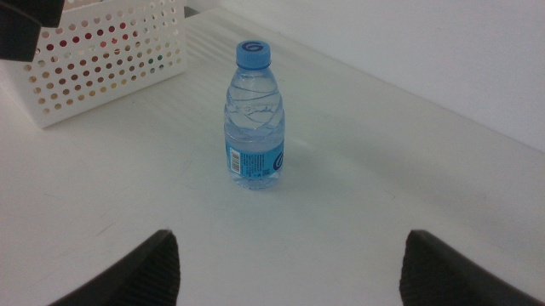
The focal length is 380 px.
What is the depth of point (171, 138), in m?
0.514
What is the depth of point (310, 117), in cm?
55.4
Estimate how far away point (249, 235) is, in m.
0.402
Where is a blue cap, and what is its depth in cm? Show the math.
Location: (252, 49)
Edges: (237, 54), (270, 54)
Apparent size = 270 − 237 = 33 px
Real size ≈ 2.9 cm
Depth = focal length × real size ÷ apparent size = 380 × 2.9 ÷ 33 = 33.4 cm
